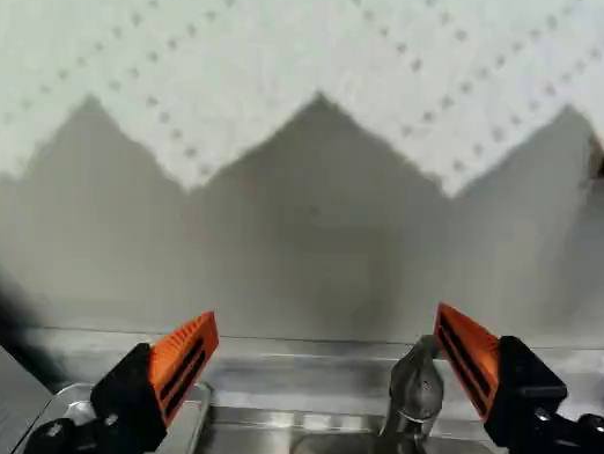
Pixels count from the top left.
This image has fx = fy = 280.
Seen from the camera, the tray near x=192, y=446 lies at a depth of 33.8 cm.
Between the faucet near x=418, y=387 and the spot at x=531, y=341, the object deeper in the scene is the spot at x=531, y=341.
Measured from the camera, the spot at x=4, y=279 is 37.9 cm away.
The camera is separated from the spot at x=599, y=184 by 22.9 cm.
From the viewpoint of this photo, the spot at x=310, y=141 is 24.2 cm away.
